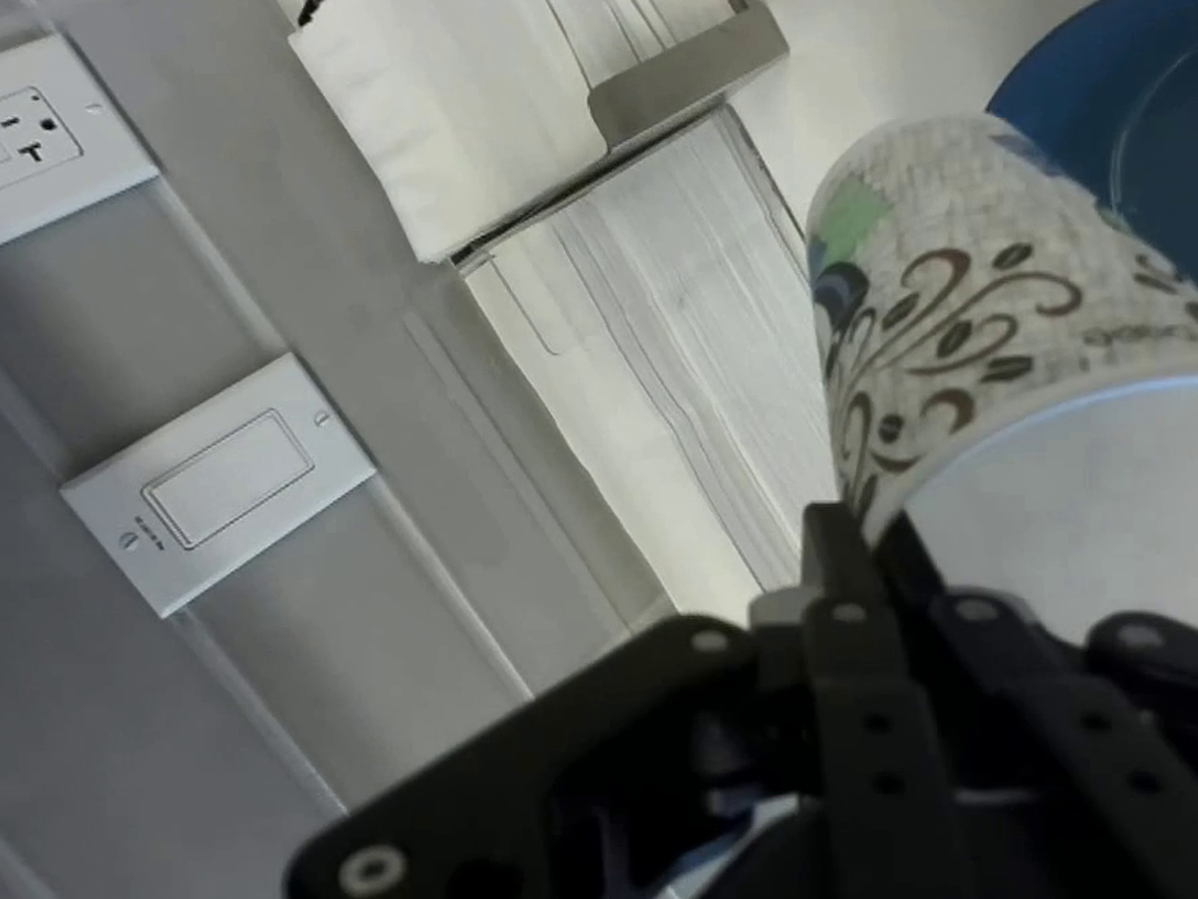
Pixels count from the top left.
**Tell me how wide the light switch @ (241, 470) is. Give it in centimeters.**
about 7.0 cm

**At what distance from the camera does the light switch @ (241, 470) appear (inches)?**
about 18.5 in

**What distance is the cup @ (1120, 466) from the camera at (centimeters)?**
about 19.0 cm

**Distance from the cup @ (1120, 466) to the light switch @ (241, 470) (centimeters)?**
about 40.3 cm

